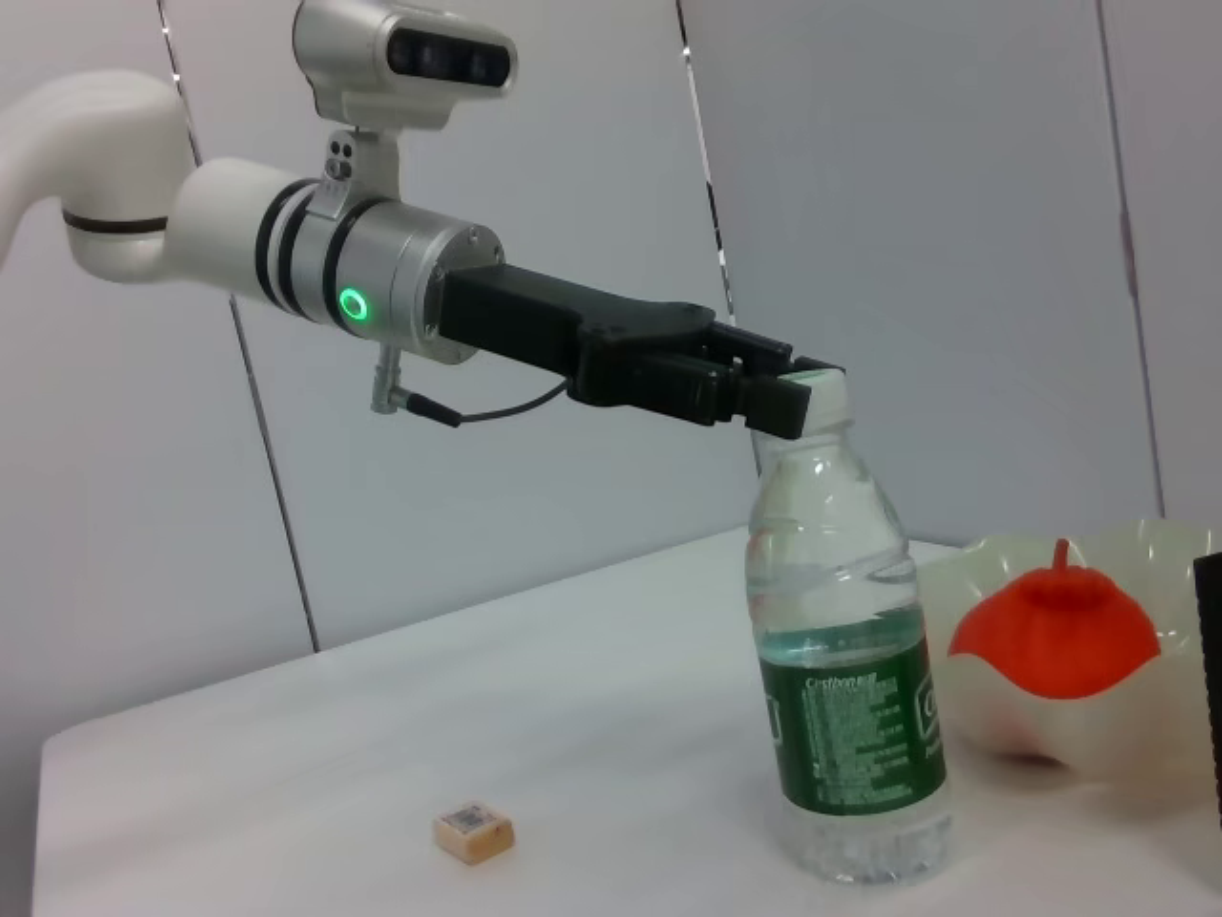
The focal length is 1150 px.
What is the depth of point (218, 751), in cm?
67.7
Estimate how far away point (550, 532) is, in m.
0.942
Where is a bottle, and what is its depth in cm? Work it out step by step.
Pixel: (837, 621)
Endpoints: (756, 641), (920, 616)
Size in the image = √((920 - 756)² + (641 - 616)²) = 166 px
Actual size ≈ 5.7 cm
Distance = focal length × actual size / size in the image = 1150 × 5.7 / 166 = 39.5 cm
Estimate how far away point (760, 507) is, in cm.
40.4
